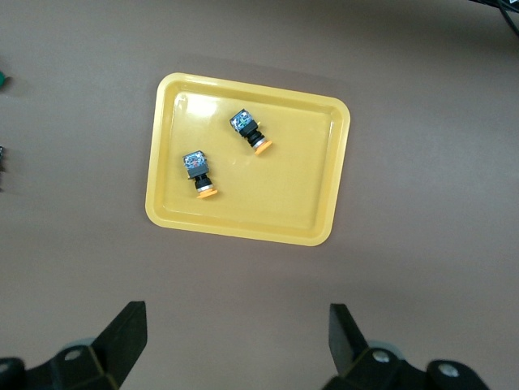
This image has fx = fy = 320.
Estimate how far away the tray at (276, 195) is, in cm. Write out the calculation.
True size ≈ 33.0 cm
Edge pixels: (152, 147), (340, 174)
Apparent size = sqrt((340 - 152)^2 + (174 - 147)^2) = 190 px
Distance from the camera = focal length * true size / apparent size = 320 * 33.0 / 190 = 55.6 cm
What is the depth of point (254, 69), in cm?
55.4
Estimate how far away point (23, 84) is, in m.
0.536
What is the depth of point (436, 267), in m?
0.614
